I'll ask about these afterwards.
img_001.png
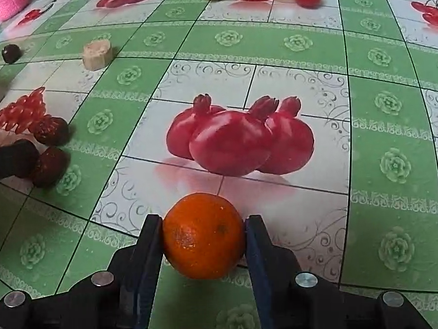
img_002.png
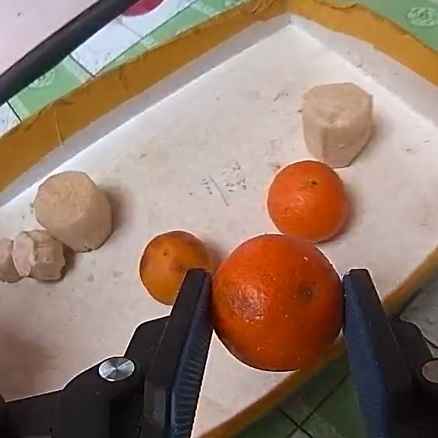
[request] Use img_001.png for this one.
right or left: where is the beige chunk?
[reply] left
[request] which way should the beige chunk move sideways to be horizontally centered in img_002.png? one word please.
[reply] left
